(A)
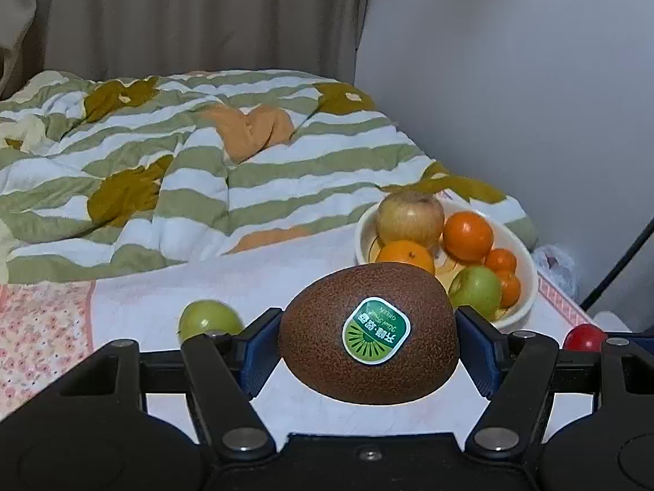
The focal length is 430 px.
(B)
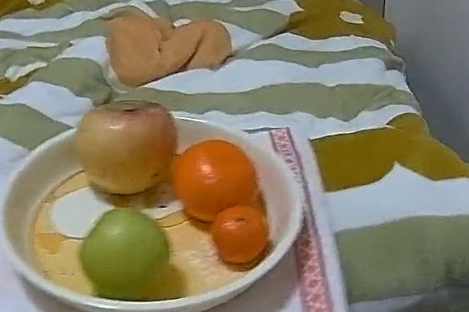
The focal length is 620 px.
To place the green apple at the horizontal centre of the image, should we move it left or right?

right

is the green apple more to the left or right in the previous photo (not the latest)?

right

